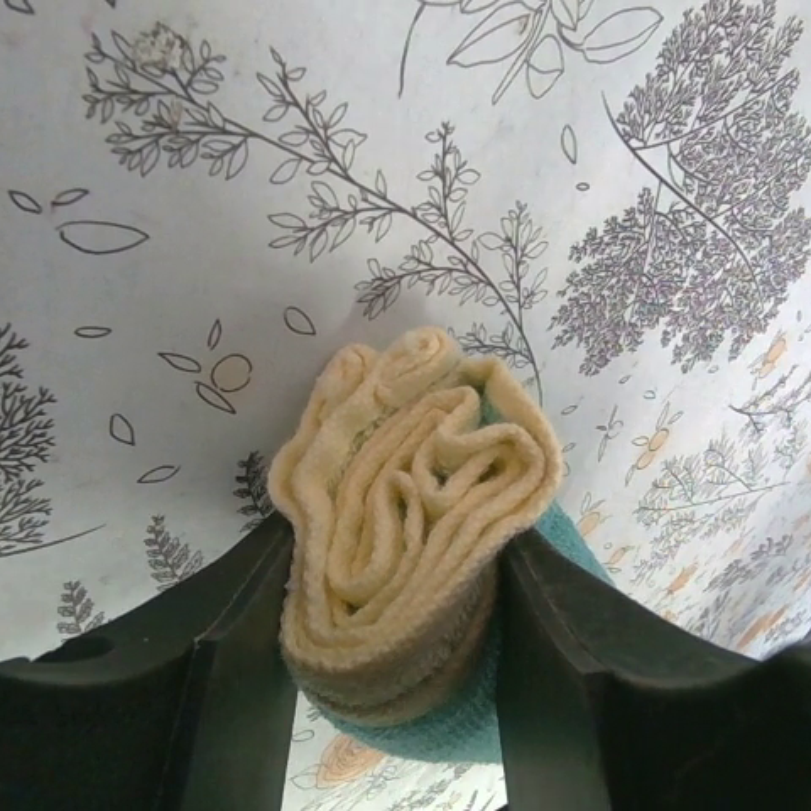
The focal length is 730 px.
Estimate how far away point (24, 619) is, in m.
0.12
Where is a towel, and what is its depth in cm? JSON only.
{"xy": [418, 468], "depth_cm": 11.9}
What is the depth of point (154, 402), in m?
0.11
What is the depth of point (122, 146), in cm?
9.1
